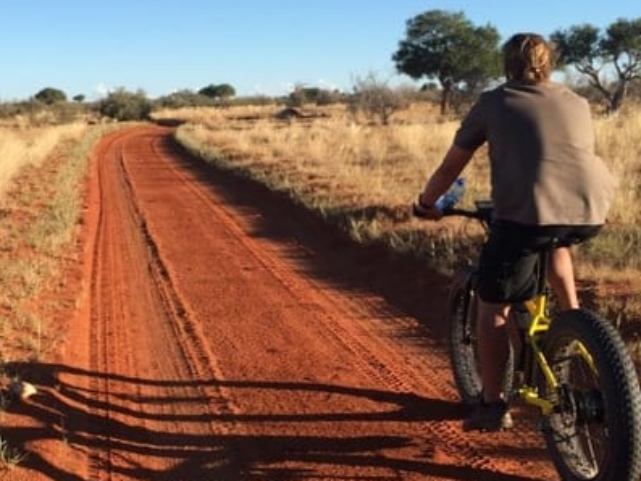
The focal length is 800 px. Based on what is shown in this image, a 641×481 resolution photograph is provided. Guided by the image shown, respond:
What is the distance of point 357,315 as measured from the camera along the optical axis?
7263 mm

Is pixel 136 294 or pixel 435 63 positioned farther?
pixel 435 63

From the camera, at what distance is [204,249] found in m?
10.5

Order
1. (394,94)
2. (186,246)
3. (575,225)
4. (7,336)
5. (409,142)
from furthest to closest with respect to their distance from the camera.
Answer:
(394,94), (409,142), (186,246), (7,336), (575,225)

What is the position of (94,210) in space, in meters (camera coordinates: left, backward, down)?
(4.05, -14.12, -0.53)

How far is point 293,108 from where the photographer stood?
6715cm

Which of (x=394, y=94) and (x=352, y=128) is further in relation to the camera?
(x=394, y=94)

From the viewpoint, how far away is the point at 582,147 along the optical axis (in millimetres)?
3799

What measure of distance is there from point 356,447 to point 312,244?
6435 mm

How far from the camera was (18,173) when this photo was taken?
18925mm

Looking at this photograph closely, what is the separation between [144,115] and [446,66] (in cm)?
3383

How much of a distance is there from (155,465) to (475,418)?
178 cm

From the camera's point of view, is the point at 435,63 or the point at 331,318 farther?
the point at 435,63

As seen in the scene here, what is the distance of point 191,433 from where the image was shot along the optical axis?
471 centimetres

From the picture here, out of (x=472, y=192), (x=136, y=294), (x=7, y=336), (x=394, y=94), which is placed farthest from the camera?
(x=394, y=94)

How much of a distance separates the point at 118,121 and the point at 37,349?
62.1 m

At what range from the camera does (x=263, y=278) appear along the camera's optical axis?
8781 mm

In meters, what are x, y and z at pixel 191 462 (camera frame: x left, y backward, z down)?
(0.72, -4.38, 1.24)

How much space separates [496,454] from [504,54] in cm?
211

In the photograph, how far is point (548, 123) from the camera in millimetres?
3765

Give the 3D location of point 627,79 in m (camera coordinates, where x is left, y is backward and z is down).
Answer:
(-17.22, -47.37, -9.03)

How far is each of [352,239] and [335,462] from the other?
621cm

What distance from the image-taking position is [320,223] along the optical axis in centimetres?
1193
